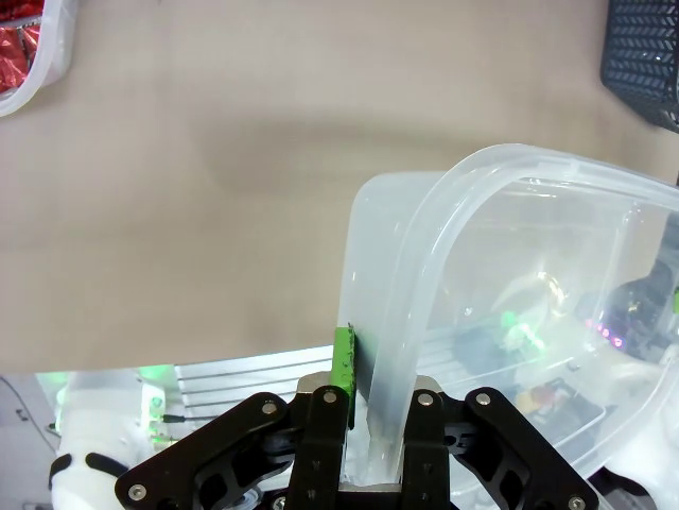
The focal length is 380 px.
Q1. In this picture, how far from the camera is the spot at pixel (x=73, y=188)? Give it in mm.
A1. 269 mm

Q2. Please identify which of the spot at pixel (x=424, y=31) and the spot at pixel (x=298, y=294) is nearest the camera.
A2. The spot at pixel (x=424, y=31)

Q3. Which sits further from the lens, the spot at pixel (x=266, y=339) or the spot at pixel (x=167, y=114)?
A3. The spot at pixel (x=266, y=339)

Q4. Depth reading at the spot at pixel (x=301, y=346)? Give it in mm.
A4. 408 mm

